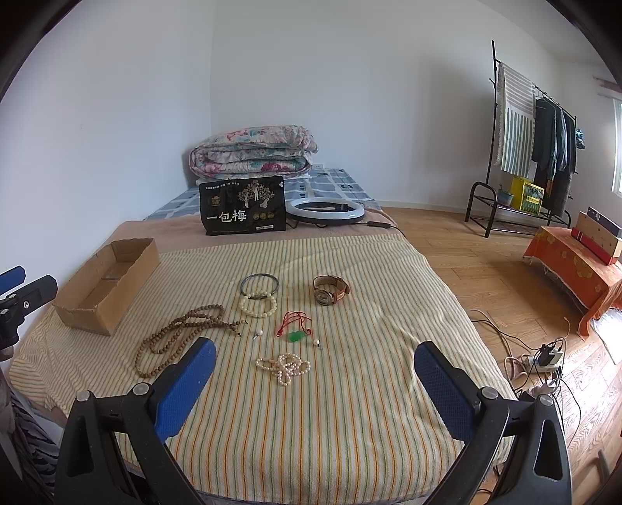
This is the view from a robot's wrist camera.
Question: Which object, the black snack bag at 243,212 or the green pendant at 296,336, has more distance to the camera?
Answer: the black snack bag

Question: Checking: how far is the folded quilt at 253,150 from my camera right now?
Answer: about 120.1 centimeters

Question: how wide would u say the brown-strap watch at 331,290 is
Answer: about 6.1 centimeters

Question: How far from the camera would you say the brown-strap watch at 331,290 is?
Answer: about 41.8 centimeters

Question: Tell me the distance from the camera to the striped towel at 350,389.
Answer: about 25.6 centimeters

